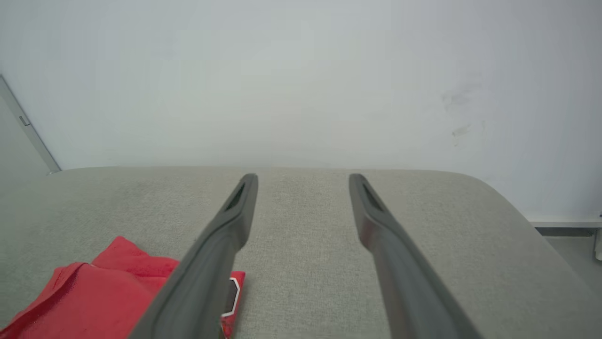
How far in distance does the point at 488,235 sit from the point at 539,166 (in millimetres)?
497

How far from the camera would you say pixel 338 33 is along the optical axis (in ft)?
1.720

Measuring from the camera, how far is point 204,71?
0.604 metres

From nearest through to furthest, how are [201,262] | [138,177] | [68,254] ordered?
[201,262] < [68,254] < [138,177]

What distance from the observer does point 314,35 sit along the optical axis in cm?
53.2

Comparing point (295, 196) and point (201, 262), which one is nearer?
point (201, 262)

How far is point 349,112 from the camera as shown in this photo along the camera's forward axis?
1.995 ft

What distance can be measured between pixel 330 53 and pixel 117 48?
57.5cm

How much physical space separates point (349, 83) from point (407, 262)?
568 millimetres

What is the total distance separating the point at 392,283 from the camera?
6.3cm

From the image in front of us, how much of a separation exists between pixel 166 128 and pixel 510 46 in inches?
36.29

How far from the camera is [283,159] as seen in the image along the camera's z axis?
2.301ft

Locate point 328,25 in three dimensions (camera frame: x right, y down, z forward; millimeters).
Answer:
(64, -321, 519)

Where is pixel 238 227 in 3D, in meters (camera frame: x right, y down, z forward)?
(-0.022, 0.021, 0.081)

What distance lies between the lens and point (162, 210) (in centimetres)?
39.0

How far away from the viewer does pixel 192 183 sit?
46.9 cm

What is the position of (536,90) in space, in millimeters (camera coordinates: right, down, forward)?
(564, -181, 520)

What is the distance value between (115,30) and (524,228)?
38.48 inches

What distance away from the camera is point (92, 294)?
8.81 inches

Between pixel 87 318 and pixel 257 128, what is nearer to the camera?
pixel 87 318

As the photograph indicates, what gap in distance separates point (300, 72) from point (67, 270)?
0.551 meters

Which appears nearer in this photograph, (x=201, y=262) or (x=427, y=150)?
(x=201, y=262)

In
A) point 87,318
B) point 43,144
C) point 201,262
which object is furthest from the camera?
point 43,144
